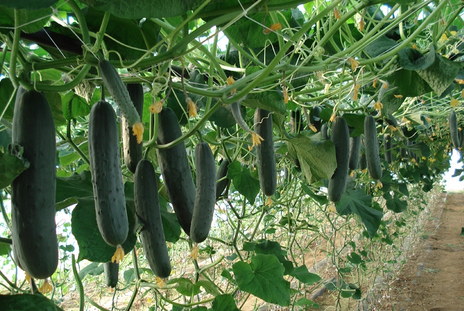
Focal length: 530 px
What's the end-to-end length of the hanging cucumber near (35, 188) (centimeters)? Roughly is fine.
Answer: 20
will need to grip the hanging cucumber near (35, 188), how wide is it
(Unit: centimeters) Roughly is fine.
Answer: 5
Which lies at the greater depth: the hanging cucumber near (35, 188) or the broad leaf near (263, 279)?
Answer: broad leaf
